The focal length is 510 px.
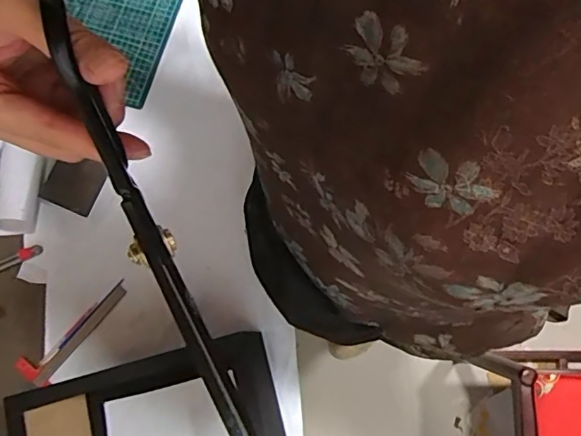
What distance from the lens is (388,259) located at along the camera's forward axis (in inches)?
9.84

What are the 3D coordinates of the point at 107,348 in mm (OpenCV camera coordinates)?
(-249, 178, 710)

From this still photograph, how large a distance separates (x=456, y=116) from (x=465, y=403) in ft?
4.295

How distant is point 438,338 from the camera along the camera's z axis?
1.476ft

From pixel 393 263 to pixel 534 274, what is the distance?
0.067 metres

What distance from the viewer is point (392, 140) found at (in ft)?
0.715

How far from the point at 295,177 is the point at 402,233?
102 millimetres

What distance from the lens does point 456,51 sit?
17.6 centimetres

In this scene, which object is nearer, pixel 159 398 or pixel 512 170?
pixel 512 170

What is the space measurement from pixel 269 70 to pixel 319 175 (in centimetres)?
6.2

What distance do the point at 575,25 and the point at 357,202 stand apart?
0.129 meters

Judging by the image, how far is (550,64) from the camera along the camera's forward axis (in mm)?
156

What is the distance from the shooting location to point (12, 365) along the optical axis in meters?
0.721

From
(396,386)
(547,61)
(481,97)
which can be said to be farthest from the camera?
(396,386)

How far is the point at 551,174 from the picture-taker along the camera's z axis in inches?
7.10

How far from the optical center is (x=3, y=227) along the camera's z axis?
758mm

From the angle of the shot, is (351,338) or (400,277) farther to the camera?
(351,338)

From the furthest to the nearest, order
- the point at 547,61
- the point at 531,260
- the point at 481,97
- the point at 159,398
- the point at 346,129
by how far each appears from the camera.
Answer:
the point at 159,398 → the point at 346,129 → the point at 531,260 → the point at 481,97 → the point at 547,61

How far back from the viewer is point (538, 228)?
0.192 metres

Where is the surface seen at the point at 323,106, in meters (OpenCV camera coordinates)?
(0.016, -0.053, 0.243)

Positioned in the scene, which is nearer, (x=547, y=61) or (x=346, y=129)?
(x=547, y=61)

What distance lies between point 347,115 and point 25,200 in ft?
1.993

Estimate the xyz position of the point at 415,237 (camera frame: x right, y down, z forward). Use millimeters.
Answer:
(57, 9, 229)
